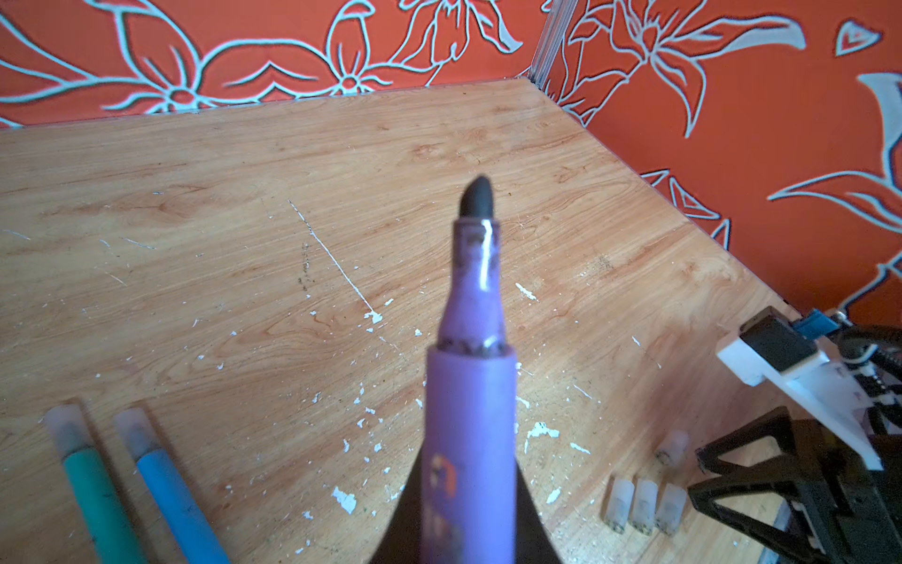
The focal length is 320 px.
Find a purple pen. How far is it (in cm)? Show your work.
Pixel: (462, 459)
Opposite edges: (426, 369), (515, 370)
Apparent size = sqrt((515 - 426)**2 + (370 - 369)**2) = 89 px
Real size ~ 1.4 cm
Distance from the camera = focal length * real size / apparent size = 320 * 1.4 / 89 = 5.0 cm
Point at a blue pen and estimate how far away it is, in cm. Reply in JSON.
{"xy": [195, 537], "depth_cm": 19.4}
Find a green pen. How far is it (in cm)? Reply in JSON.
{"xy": [117, 545], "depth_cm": 18.6}
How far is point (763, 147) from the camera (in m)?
0.506
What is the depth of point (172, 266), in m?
0.295
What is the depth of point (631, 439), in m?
0.303
